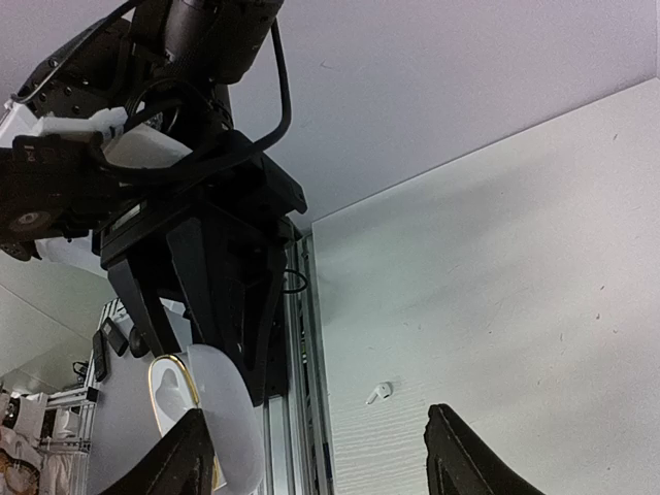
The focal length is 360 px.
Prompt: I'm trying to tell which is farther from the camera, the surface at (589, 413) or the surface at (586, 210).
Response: The surface at (586, 210)

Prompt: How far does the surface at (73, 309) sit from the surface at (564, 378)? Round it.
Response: 178 cm

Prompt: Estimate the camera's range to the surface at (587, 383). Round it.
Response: 26 cm

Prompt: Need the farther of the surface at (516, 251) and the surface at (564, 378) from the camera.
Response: The surface at (516, 251)

